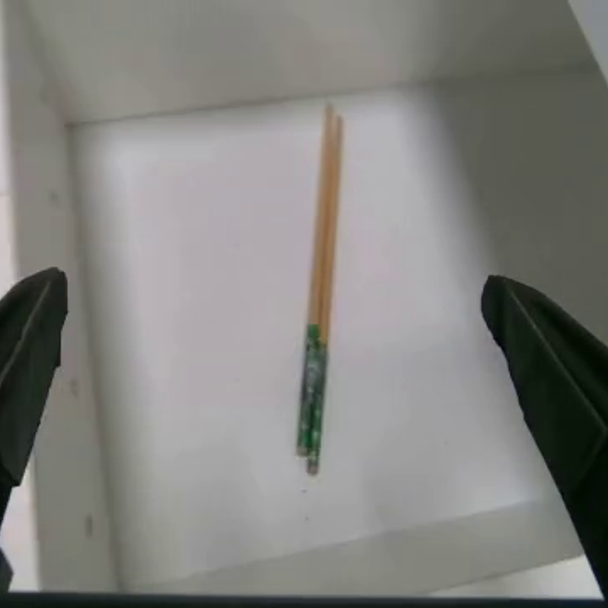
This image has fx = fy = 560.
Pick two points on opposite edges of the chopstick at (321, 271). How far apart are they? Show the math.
Physical span: about 25.2 cm
Opposite edges: (307, 468), (334, 111)
Span in the image = sqrt((334 - 307)^2 + (468 - 111)^2) = 358 px
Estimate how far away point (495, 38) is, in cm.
35.7
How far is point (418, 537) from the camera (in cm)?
31.9
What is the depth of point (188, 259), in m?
0.370
